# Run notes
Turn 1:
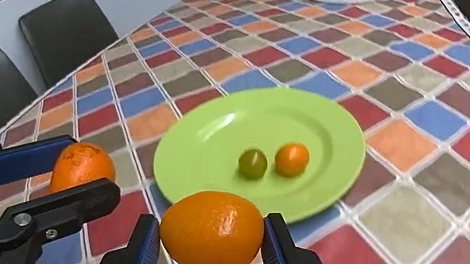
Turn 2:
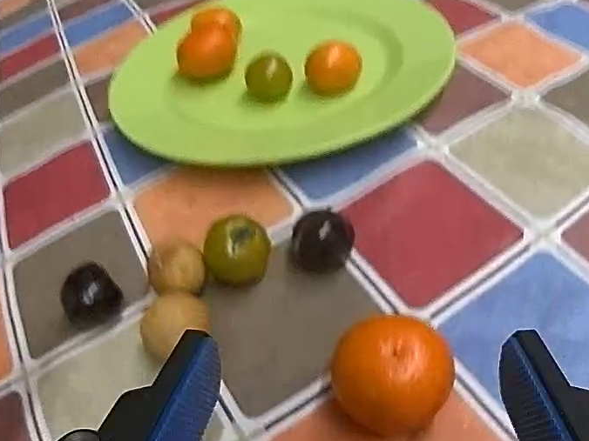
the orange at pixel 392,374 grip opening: 4.0 cm
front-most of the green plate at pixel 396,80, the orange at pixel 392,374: The orange
